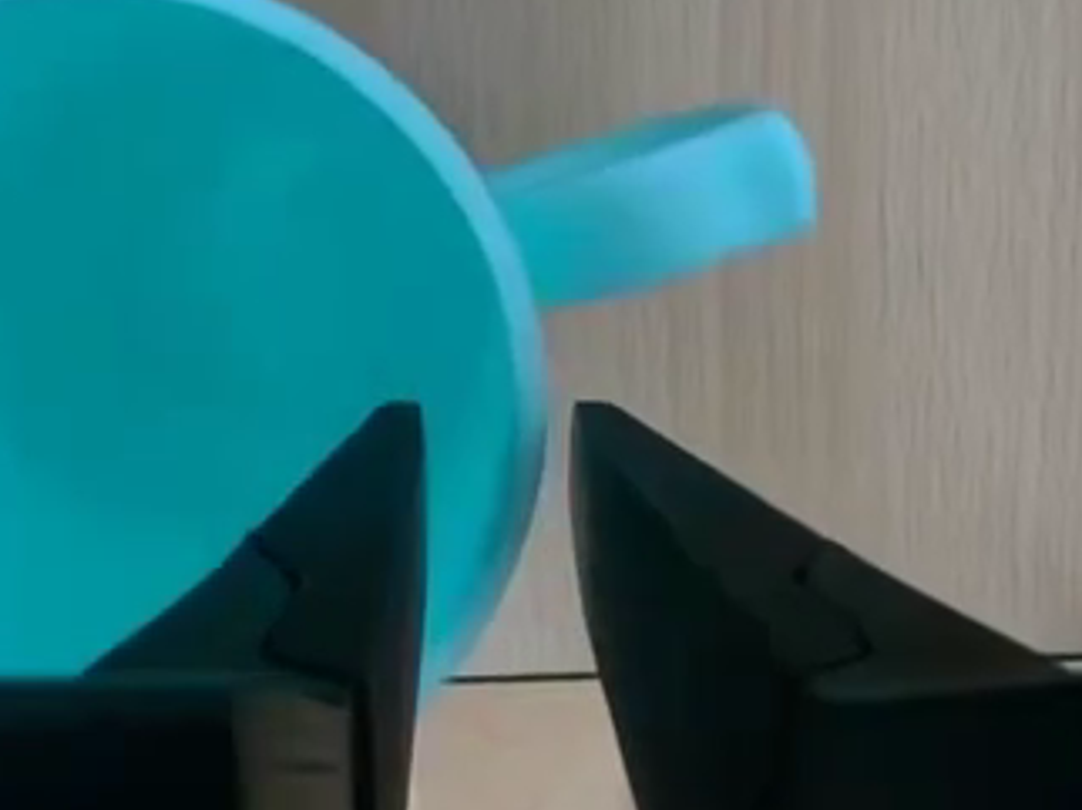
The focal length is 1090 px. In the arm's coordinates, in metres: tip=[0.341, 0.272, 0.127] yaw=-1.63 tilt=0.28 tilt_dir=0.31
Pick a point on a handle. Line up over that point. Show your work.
Handle: pixel (636, 206)
Spot straight below the gripper: (509, 343)
Gap right in the image ≈ 0.013 m
Gap up in the image ≈ 0.026 m
Image right, in the arm's axes = (cos(yaw), sin(yaw)) = (cos(-1.63), sin(-1.63)) = (-0.059, -0.998)
Image up, in the arm's axes = (-sin(yaw), cos(yaw)) = (0.998, -0.059)
Move = gap right × image right + gap up × image up = 0.013 × (-0.059, -0.998) + 0.026 × (0.998, -0.059) = (0.025, -0.015) m
Target = tip + move = (0.341, 0.272) + (0.025, -0.015) = (0.366, 0.257) m
Length of the move = √(0.025² + (-0.015)²) = 0.029 m
Already lined up (within 0.02 m)? 0.029 ≥ 0.02, so no
